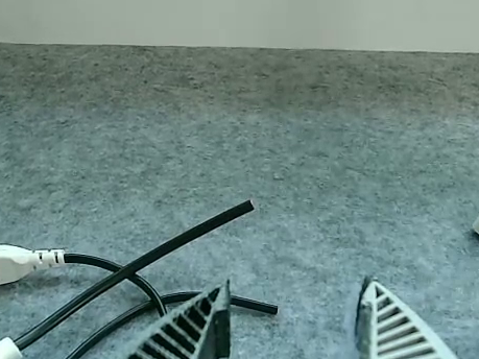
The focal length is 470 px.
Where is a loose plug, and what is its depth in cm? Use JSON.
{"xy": [6, 263], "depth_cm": 22.8}
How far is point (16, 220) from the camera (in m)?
0.269
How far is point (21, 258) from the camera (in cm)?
23.0
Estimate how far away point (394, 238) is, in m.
0.284
